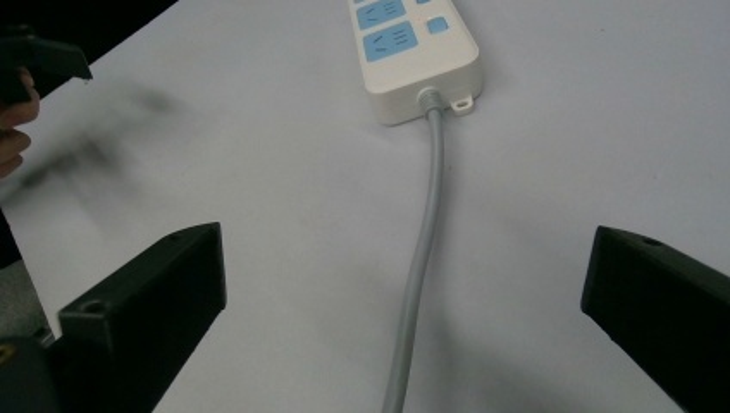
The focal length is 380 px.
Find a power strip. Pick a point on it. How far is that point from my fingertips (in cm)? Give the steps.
Where the fingertips would meet: at (393, 228), depth ≈ 11.2 cm
Power strip: at (417, 45), depth ≈ 23.6 cm
Forward = object depth - fingertip depth = 23.6 - 11.2 = 12.4 cm
Right of the fingertips ≈ 2.5 cm
Down from the fingertips ≈ -10.8 cm
Distance = sqrt(forward^2 + right^2 + down^2) = sqrt(12.4^2 + 2.5^2 + (-10.8)^2) = 16.6 cm
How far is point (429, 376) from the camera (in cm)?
15.4
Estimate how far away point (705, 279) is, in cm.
6.7
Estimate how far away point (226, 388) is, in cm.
18.0
